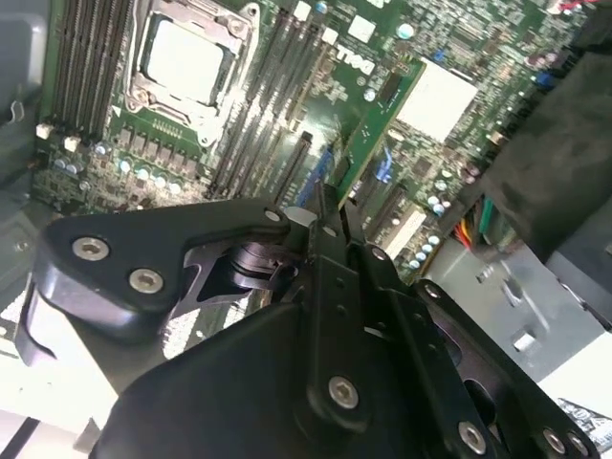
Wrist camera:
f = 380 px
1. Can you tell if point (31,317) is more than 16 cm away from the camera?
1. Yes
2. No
2
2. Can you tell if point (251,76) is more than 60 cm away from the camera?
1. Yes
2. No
2
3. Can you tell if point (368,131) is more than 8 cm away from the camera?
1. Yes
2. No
1
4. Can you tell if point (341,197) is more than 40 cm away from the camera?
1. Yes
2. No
2
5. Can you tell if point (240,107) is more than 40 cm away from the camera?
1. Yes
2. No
2
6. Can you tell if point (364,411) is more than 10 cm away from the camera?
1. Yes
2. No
2
